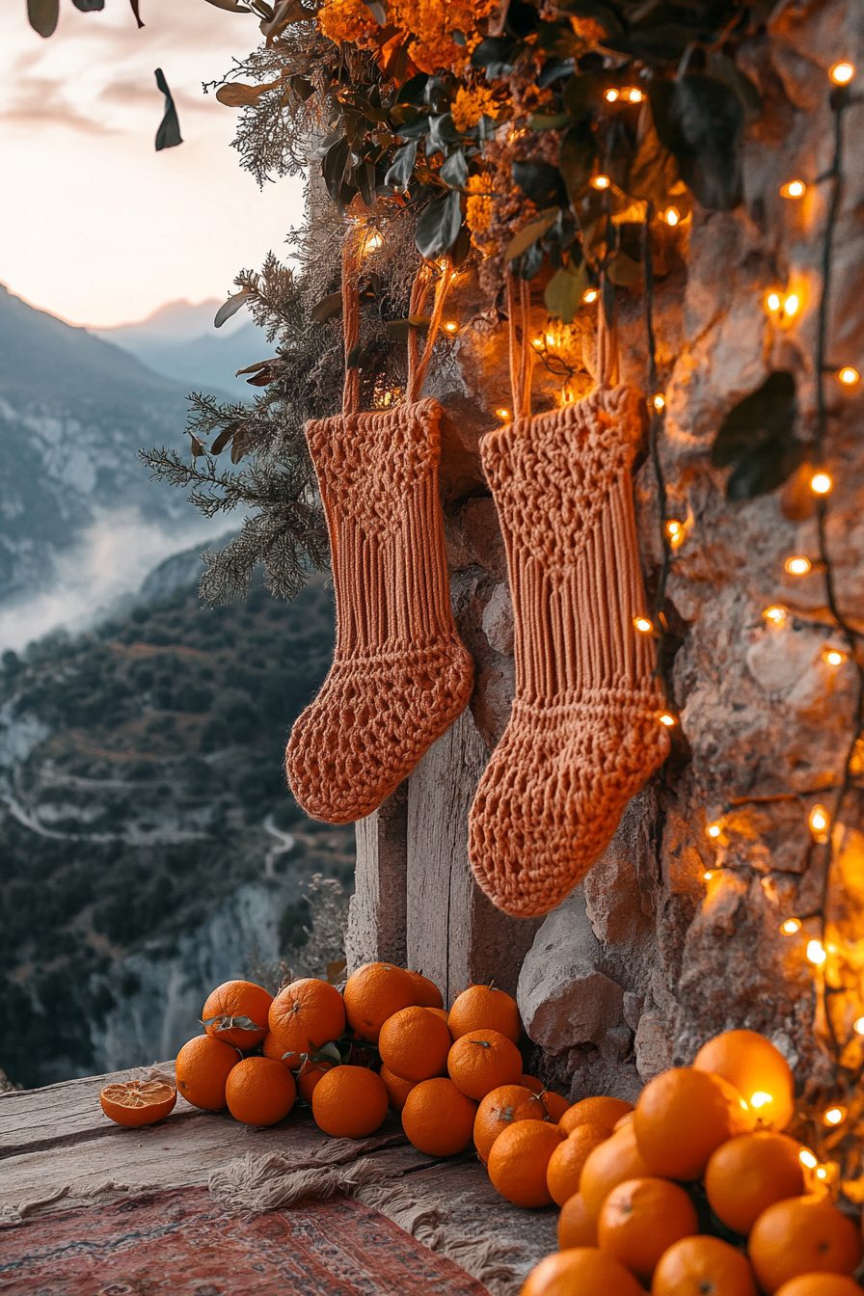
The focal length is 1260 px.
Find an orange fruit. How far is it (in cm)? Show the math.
Position in the image: (687, 1121)
Edges: (644, 1157), (731, 1085)
Size in the image = √((731 − 644)² + (1157 − 1085)²) = 113 px
True size ≈ 7.6 cm
Distance = focal length × true size ÷ size in the image = 1260 × 7.6 ÷ 113 = 84.7 cm
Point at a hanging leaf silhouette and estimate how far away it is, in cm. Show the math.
Position in the image: (702, 135)
Edges: (680, 76), (729, 209)
Size in the image = √((729 − 680)² + (209 − 76)²) = 142 px
True size ≈ 9.2 cm
Distance = focal length × true size ÷ size in the image = 1260 × 9.2 ÷ 142 = 81.6 cm
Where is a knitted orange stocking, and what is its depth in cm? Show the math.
Position in the image: (568, 648)
Edges: (526, 296), (552, 907)
Size in the image = √((552 − 526)² + (907 − 296)²) = 612 px
True size ≈ 49.4 cm
Distance = focal length × true size ÷ size in the image = 1260 × 49.4 ÷ 612 = 101.7 cm
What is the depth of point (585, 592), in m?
1.01
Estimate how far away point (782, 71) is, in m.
0.81
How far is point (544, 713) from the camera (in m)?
1.05
